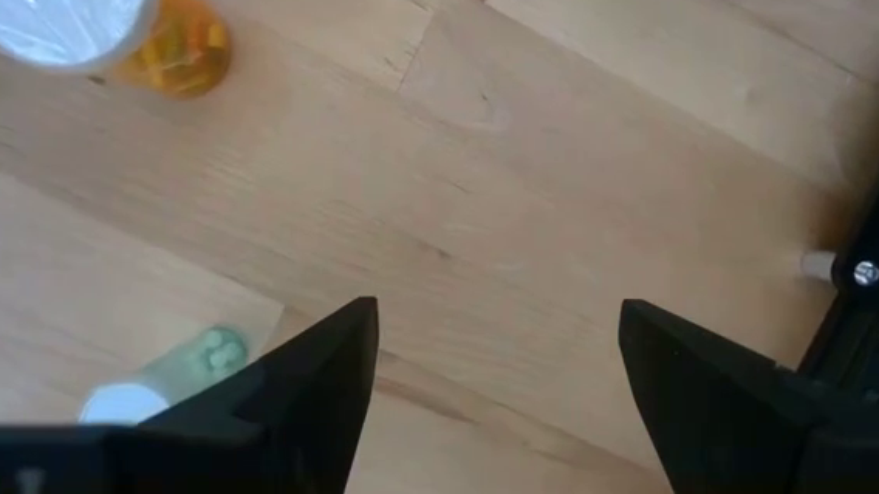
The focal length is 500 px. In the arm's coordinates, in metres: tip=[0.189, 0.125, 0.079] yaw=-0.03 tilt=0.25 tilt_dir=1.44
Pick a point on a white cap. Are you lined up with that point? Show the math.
White cap: at (124, 403)
Where the gripper would land: (477, 251)
Offset right in the image ≈ -0.102 m
Offset up in the image ≈ -0.032 m
Image right, in the arm's axes = (cos(yaw), sin(yaw)) = (cos(-0.03), sin(-0.03)) = (1.000, -0.030)
Image up, in the arm's axes = (-sin(yaw), cos(yaw)) = (0.030, 1.000)
Move = offset right · image right + offset up · image up = -0.102 · (1.000, -0.030) + (-0.032) · (0.030, 1.000) = (-0.103, -0.029) m
Goal = tip + move = (0.189, 0.125) + (-0.103, -0.029) = (0.086, 0.096) m
Length of the move = √((-0.103)² + (-0.029)²) = 0.107 m
Lined up (within 0.02 m)? 0.107 ≥ 0.02, so no
